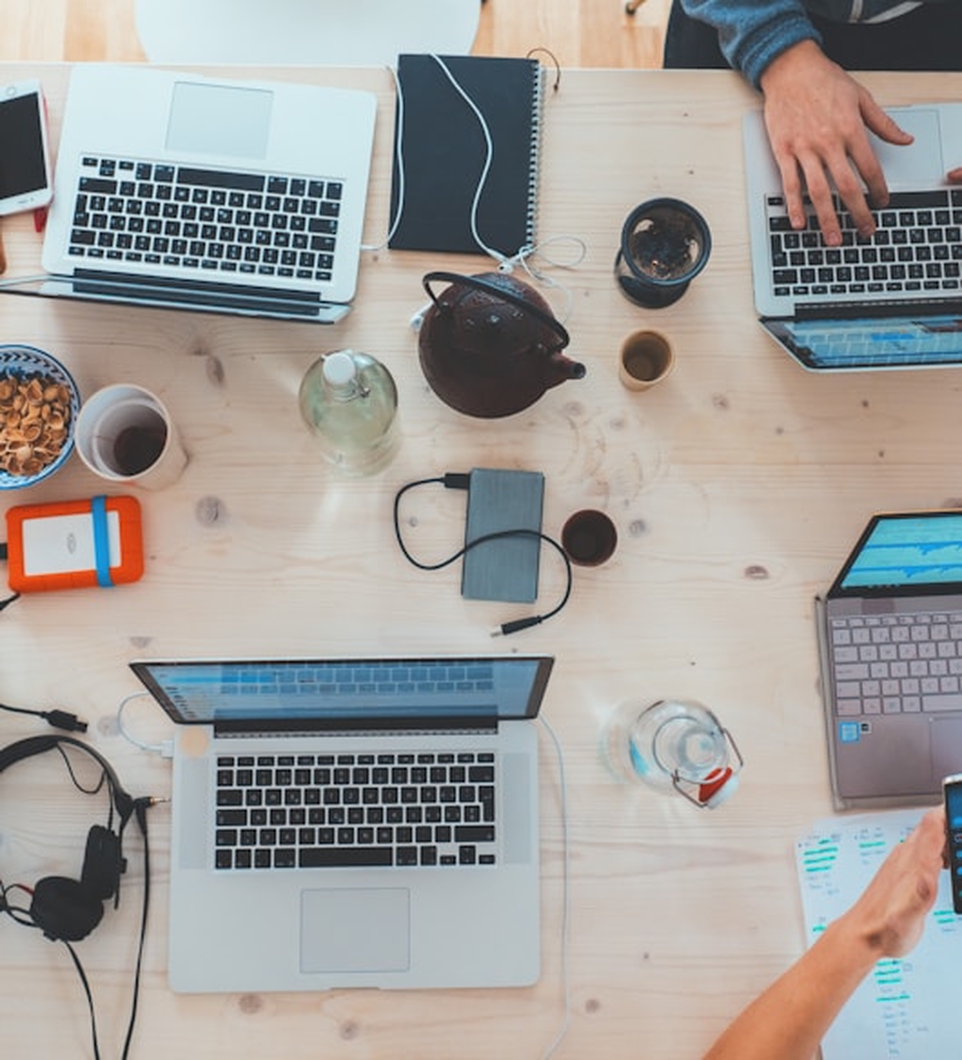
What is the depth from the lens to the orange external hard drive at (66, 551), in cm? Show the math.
Opposite edges: (5, 549), (143, 536)
Physical span parallel to the image plane ≈ 15.7 cm
Span in pixels = √((143 − 5)² + (549 − 536)²) = 139 px
Focal length ≈ 880 px
Depth = focal length × physical span ÷ span in pixels = 880 × 15.7 ÷ 139 = 99.4 cm
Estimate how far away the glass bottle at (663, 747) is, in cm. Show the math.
Opposite edges: (602, 754), (742, 754)
Physical span parallel to the image plane ≈ 15.3 cm
Span in pixels = 742 − 602 = 140 px
Depth = focal length × physical span ÷ span in pixels = 880 × 15.3 ÷ 140 = 96.2 cm
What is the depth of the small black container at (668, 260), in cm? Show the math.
Opposite edges: (662, 197), (662, 309)
Physical span parallel to the image plane ≈ 13.1 cm
Span in pixels = 309 − 197 = 112 px
Depth = focal length × physical span ÷ span in pixels = 880 × 13.1 ÷ 112 = 102.9 cm
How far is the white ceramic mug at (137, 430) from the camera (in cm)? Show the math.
Opposite edges: (75, 447), (184, 447)
Physical span parallel to the image plane ≈ 12.3 cm
Span in pixels = 184 − 75 = 109 px
Depth = focal length × physical span ÷ span in pixels = 880 × 12.3 ÷ 109 = 99.3 cm
